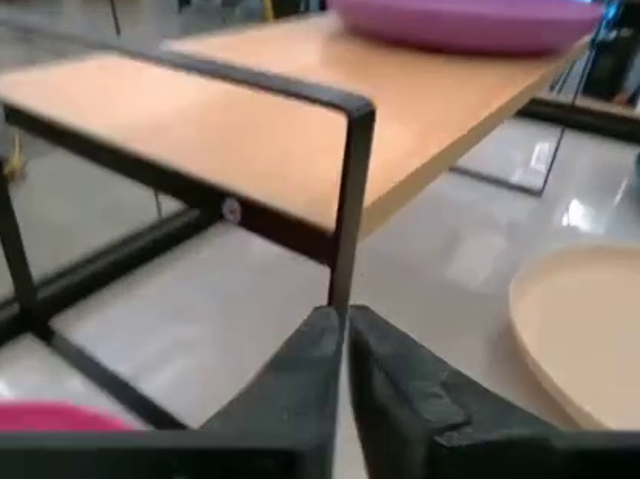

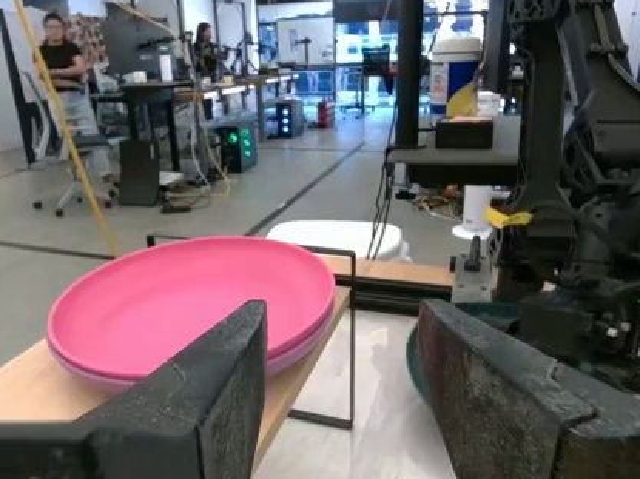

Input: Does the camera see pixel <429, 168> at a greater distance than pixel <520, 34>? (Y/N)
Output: Y.
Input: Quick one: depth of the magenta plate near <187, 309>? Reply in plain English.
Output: About 0.385 meters from the camera.
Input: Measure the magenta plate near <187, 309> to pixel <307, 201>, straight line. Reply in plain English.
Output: My estimate is 3.548 meters.
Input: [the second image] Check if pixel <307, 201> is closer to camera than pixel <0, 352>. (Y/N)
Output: N.
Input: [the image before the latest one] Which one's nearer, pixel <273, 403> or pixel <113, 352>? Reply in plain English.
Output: Pixel <273, 403>, it seems.
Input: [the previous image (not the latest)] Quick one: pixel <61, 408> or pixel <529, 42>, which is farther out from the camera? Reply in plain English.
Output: I think pixel <529, 42>.
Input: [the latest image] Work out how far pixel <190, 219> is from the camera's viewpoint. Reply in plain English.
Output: Approximately 3.642 meters.
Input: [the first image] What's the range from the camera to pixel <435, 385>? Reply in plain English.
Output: Looks like 0.068 meters.
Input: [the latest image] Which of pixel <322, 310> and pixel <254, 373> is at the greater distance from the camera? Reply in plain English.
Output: Pixel <322, 310> sits farther back.
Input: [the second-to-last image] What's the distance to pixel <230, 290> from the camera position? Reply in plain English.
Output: Approximately 0.339 meters.
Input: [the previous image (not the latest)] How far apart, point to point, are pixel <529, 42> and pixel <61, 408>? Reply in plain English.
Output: Around 0.334 meters, point to point.
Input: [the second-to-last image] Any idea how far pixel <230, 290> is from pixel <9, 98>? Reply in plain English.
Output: It's about 0.176 meters.
